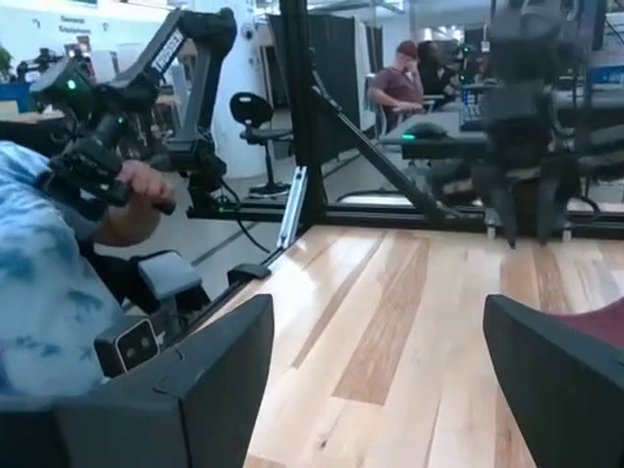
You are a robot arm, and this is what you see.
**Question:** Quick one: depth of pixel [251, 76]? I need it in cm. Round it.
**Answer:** 424 cm

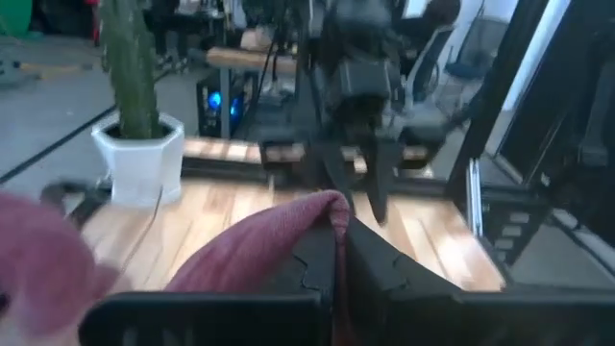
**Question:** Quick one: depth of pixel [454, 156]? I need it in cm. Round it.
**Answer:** 69 cm

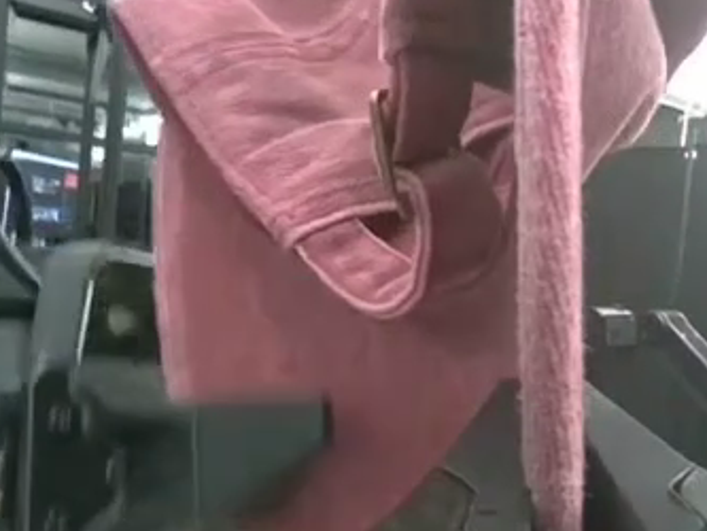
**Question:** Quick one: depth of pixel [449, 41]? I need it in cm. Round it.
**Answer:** 13 cm

